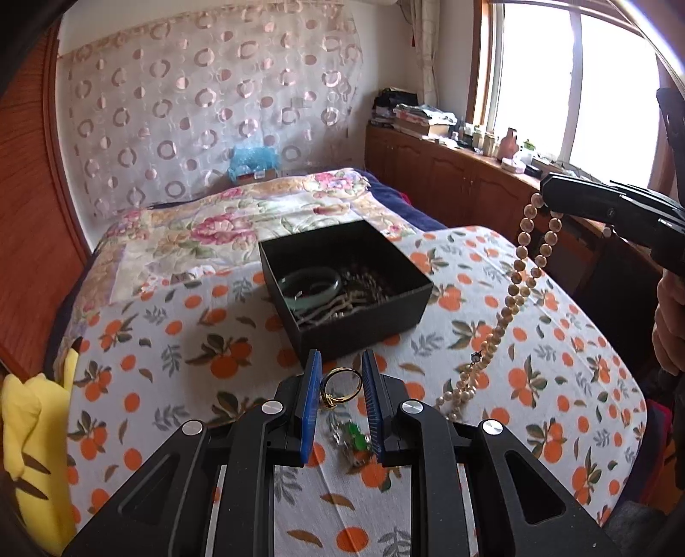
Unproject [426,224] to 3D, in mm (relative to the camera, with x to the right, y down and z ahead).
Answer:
(350, -278, 1033)

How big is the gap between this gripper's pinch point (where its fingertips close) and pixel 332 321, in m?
0.060

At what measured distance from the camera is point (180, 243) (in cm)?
87.9

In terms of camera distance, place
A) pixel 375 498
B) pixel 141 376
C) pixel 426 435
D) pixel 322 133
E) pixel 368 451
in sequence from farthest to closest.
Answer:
pixel 322 133
pixel 141 376
pixel 368 451
pixel 375 498
pixel 426 435

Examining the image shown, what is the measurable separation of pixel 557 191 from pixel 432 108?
2.006 meters

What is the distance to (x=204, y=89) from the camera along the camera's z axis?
47.90 inches

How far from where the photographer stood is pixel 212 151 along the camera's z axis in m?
1.554

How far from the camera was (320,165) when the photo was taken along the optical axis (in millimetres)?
1982

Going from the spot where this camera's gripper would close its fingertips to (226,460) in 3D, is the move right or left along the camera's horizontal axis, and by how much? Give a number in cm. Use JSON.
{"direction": "left", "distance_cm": 3.3}

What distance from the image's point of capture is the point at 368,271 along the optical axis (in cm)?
30.1

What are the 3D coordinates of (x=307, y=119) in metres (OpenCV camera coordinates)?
(-0.264, -1.317, 1.702)

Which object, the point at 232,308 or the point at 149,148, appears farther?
the point at 149,148

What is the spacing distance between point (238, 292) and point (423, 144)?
169.4cm

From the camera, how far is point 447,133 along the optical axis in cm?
151.2

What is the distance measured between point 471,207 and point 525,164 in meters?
0.474

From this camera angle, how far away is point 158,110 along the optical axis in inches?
44.65

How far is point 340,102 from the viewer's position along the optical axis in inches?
66.48

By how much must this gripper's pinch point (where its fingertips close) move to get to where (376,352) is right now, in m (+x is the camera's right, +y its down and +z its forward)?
(0.032, 0.022, 0.106)

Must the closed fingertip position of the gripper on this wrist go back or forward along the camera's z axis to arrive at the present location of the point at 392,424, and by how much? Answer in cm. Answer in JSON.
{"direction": "back", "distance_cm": 5.5}

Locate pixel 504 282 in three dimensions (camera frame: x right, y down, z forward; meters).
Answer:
(0.231, -0.013, 0.325)

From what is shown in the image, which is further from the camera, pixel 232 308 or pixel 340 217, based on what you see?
pixel 340 217

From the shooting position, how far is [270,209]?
107.8cm

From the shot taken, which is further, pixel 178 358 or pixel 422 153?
pixel 422 153

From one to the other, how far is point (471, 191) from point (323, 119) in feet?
4.090

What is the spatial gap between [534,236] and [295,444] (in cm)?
149.4

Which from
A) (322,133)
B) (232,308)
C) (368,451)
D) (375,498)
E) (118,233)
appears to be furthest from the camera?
(322,133)

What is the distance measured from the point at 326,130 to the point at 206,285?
197.3 cm
